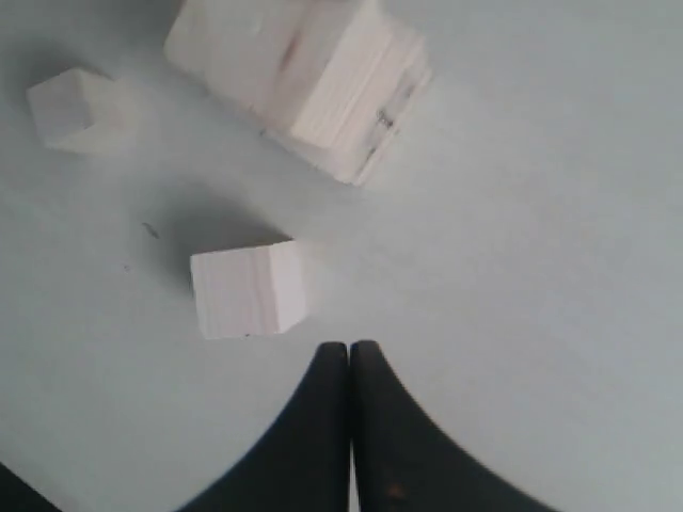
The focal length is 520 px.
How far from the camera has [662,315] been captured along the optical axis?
11.74 inches

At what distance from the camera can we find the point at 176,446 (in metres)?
0.363

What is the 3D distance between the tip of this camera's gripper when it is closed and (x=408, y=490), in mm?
56

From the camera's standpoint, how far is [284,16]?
0.194m

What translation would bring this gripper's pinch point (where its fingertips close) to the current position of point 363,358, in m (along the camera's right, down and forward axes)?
(0.003, -0.009, -0.014)

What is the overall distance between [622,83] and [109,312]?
14.00 inches

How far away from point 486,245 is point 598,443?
0.130m

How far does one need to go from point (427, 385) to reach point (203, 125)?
222 millimetres

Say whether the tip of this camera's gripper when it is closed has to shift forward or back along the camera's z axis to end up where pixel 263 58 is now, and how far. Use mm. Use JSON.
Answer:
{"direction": "forward", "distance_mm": 76}

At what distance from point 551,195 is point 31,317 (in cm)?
36.2

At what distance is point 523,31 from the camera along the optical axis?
308mm

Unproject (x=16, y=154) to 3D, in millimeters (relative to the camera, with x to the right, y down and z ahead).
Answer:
(-231, -58, 380)

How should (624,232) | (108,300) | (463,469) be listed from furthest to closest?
1. (108,300)
2. (624,232)
3. (463,469)

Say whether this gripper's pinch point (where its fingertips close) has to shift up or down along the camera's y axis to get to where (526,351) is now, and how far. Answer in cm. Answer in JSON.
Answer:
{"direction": "down", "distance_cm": 3.5}

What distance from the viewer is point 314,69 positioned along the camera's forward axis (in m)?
0.192

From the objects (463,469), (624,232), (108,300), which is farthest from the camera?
(108,300)

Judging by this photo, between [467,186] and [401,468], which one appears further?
[467,186]

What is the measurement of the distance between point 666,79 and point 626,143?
0.040 m

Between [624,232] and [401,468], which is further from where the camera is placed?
[624,232]

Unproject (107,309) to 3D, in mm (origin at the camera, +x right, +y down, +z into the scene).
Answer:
(-162, 52, 369)

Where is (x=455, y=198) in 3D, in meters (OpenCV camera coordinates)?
(0.070, -0.022, 0.319)

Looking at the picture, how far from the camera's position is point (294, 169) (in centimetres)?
33.8

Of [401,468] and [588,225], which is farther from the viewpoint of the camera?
[588,225]

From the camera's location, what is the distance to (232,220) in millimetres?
348

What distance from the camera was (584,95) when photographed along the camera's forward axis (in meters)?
0.303

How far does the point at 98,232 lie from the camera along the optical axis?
0.368 meters

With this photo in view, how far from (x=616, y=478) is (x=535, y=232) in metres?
0.149
